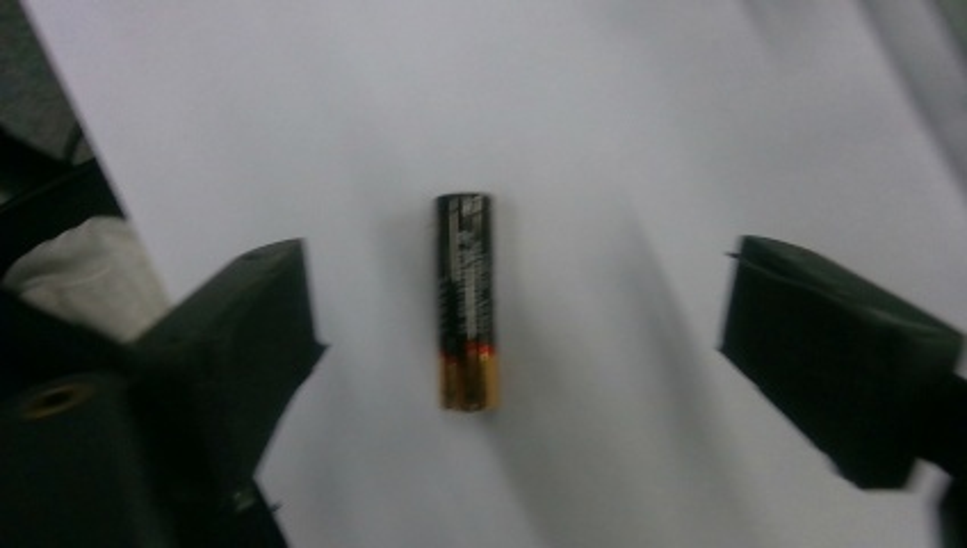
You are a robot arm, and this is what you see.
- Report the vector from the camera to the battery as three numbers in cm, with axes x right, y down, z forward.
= -0.3, 0.6, 11.1
